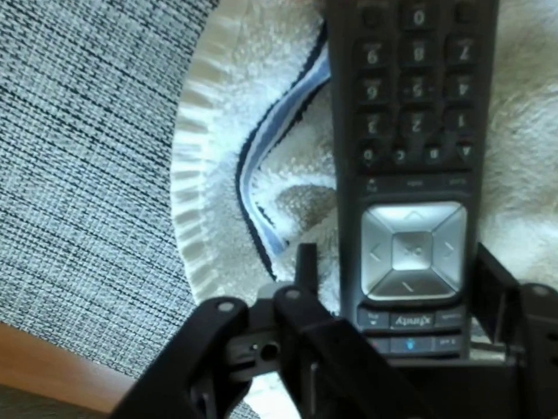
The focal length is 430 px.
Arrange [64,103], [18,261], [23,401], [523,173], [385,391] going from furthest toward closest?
[23,401] > [18,261] > [64,103] > [523,173] > [385,391]

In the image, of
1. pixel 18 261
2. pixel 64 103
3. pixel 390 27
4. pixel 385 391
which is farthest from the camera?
pixel 18 261

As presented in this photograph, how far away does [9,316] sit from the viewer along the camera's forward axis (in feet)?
0.653

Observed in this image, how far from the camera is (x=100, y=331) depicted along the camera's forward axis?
0.662 ft

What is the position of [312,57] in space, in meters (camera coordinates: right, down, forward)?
(0.011, -0.048, 0.135)

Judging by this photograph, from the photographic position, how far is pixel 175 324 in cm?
20.0

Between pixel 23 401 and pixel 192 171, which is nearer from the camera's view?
pixel 192 171

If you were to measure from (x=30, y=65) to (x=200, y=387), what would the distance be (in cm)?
13.3

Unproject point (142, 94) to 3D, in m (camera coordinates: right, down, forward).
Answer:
(-0.050, -0.042, 0.162)

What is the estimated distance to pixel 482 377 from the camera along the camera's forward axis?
0.287ft

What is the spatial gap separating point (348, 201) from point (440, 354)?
0.065m

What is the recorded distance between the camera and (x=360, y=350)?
0.090 metres

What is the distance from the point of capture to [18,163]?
174 millimetres

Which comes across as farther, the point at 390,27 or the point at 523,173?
the point at 523,173

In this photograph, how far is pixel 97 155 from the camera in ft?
0.564

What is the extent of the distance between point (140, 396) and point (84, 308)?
4.96 inches

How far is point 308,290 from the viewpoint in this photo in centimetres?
12.5

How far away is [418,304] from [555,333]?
0.172ft

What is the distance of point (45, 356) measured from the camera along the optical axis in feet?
0.682

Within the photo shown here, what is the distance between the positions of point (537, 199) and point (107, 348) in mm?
193

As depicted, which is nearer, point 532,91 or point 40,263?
point 532,91

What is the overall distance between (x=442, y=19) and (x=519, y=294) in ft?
0.266

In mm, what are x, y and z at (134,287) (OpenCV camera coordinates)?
(-63, 34, 193)
